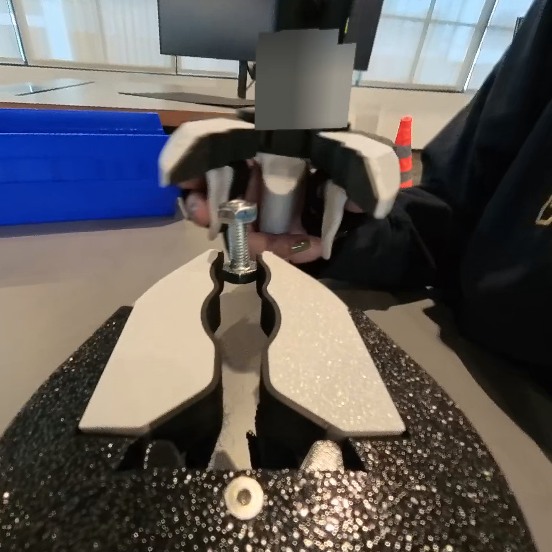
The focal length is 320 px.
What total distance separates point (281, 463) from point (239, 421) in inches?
1.26

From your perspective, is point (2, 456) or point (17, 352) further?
point (17, 352)

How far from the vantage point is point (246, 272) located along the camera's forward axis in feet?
0.39

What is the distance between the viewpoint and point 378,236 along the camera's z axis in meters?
0.28

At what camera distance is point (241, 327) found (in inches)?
9.88

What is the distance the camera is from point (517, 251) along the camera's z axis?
0.775 ft

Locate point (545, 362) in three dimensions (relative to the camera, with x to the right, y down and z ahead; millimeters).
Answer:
(169, 56, 223)

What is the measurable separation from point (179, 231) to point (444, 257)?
28.6 centimetres

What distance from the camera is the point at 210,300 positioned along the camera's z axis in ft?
0.32

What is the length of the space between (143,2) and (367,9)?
2.22 metres

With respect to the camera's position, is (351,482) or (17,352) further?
(17,352)

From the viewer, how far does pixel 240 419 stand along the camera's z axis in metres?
0.18

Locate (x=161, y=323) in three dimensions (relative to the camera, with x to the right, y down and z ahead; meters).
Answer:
(-0.033, 0.014, 0.086)

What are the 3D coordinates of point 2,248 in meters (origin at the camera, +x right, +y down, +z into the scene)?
(-0.288, -0.028, 0.303)

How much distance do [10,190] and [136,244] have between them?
0.498 ft

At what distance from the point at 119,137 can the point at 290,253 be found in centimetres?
25.9

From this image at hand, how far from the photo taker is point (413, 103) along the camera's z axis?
4.30 metres

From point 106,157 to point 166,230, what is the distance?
105 mm

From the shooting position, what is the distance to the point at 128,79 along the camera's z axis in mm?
3294

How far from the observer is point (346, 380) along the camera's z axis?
7.6 centimetres
